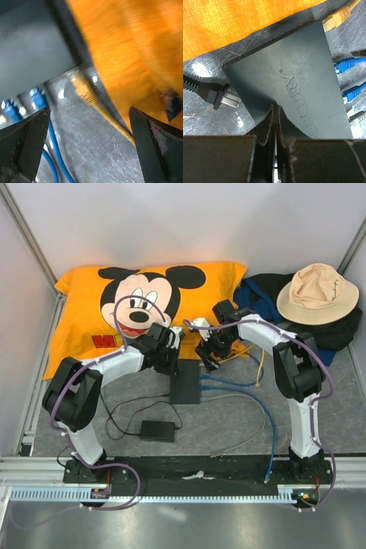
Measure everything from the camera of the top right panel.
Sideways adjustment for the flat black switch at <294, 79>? Right: 1.9 cm.
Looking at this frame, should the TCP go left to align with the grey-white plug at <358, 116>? No.
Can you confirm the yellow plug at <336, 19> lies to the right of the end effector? Yes.
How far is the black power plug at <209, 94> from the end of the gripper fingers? Around 6.2 cm.
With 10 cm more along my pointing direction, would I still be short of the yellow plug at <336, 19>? No.
